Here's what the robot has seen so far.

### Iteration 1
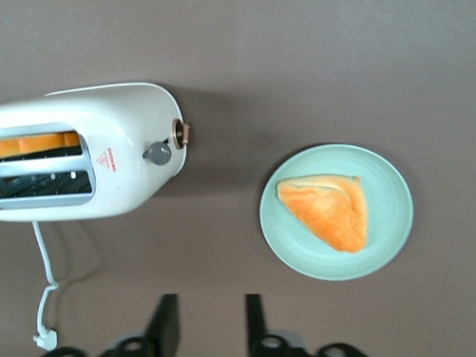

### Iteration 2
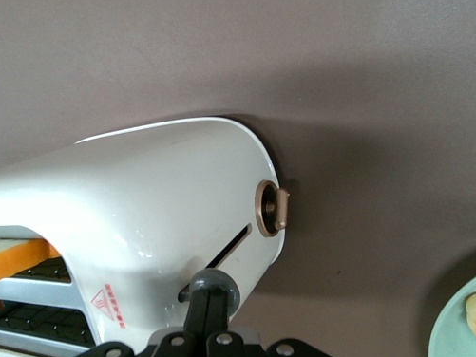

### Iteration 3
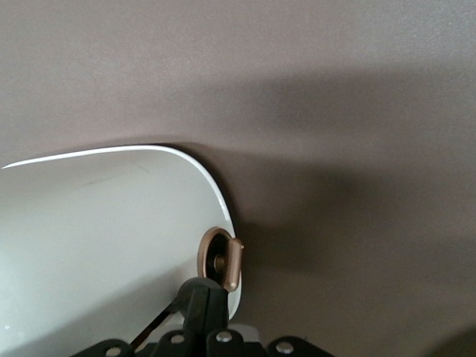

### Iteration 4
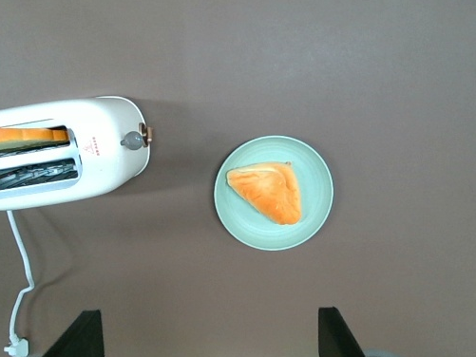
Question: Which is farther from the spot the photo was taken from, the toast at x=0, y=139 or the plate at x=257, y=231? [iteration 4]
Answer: the plate

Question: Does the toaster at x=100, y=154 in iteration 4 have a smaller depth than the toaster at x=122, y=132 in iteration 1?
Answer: no

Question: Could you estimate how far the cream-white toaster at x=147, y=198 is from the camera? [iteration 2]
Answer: 17.4 cm

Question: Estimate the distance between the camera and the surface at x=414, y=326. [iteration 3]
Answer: 21.0 cm

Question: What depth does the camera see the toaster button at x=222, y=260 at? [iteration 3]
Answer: 20.5 cm

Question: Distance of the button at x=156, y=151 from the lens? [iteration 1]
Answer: 36.6 cm

